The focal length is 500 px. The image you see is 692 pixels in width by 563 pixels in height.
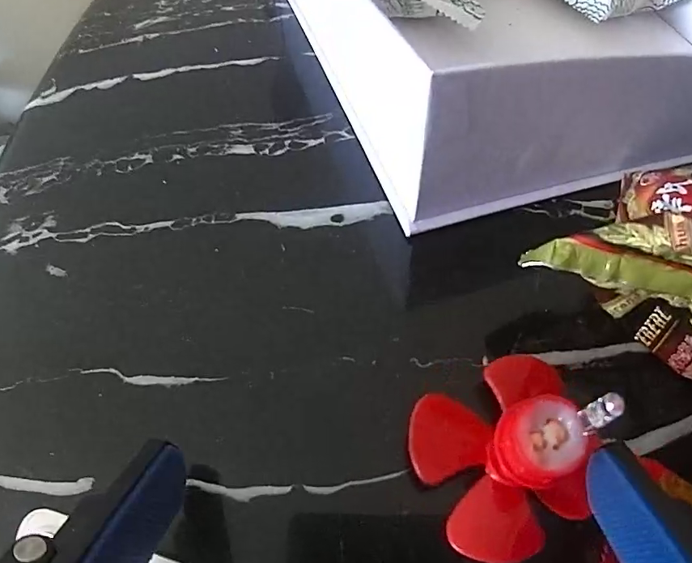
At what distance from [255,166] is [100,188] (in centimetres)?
6.3

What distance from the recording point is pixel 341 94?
0.186 metres

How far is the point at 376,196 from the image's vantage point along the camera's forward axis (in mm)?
165

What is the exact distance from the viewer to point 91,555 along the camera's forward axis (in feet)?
0.222

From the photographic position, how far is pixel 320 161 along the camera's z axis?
0.574 feet

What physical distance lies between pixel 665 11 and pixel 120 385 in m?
0.343

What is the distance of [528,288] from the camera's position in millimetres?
145

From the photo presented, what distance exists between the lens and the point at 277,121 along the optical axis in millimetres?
188

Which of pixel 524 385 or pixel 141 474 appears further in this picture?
pixel 524 385

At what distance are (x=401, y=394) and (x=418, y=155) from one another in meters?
0.064

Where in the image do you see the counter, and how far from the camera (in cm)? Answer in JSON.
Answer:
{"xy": [178, 296], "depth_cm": 14.9}

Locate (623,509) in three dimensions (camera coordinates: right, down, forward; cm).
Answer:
(5.6, 4.7, 8.2)

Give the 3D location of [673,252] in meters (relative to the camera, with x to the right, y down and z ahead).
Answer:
(0.077, -0.008, 0.099)

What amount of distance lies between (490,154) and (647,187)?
0.048 m

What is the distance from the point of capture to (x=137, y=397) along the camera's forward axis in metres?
0.132

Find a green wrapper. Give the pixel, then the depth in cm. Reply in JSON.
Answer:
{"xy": [655, 276], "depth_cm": 10.9}

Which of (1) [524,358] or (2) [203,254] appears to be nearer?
(1) [524,358]

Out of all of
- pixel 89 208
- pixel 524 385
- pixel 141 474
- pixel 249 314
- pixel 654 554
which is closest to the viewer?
pixel 654 554

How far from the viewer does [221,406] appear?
0.130 metres
